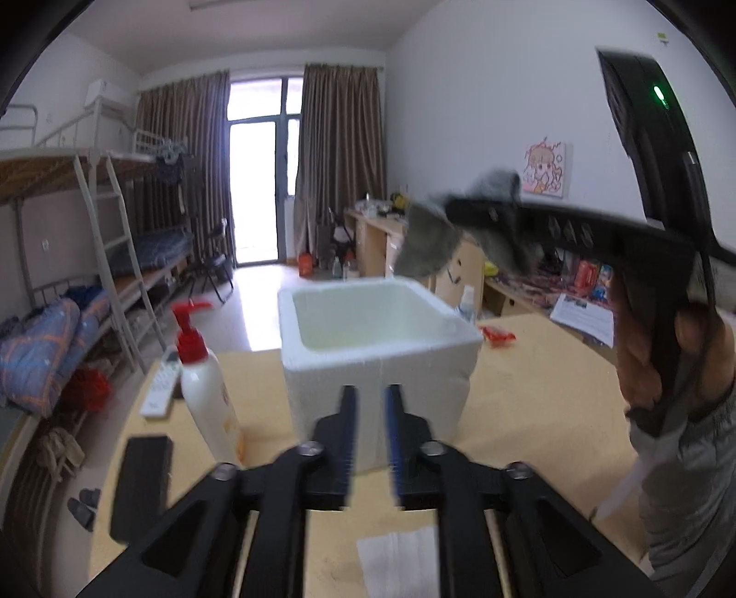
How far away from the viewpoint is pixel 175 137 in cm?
229.9

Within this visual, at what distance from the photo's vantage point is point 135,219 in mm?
2541

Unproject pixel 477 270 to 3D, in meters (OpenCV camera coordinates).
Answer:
(0.384, -0.180, 0.957)

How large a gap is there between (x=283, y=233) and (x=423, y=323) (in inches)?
140.58

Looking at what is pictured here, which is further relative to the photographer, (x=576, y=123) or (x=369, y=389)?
(x=576, y=123)

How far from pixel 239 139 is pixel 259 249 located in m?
1.54

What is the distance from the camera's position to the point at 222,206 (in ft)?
9.74

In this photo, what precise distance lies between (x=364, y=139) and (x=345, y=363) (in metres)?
3.67

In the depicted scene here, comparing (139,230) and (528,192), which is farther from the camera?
(139,230)

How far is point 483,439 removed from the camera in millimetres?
327

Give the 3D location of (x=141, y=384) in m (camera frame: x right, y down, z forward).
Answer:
(-1.454, 0.408, 1.333)

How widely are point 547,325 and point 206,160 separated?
367.2 cm

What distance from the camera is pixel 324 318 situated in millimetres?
356

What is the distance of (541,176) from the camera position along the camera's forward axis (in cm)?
115.7

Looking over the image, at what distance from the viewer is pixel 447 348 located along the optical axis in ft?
0.77

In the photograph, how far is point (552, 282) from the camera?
0.96 metres

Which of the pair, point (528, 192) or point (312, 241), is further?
point (312, 241)

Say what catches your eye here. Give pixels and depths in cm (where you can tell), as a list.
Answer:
- white tissue (400, 561): 18.9 cm
- sock (428, 239): 20.1 cm
- white remote (158, 391): 34.3 cm
- wooden table (529, 382): 43.1 cm
- pump bottle (207, 396): 21.5 cm
- white foam box (377, 340)
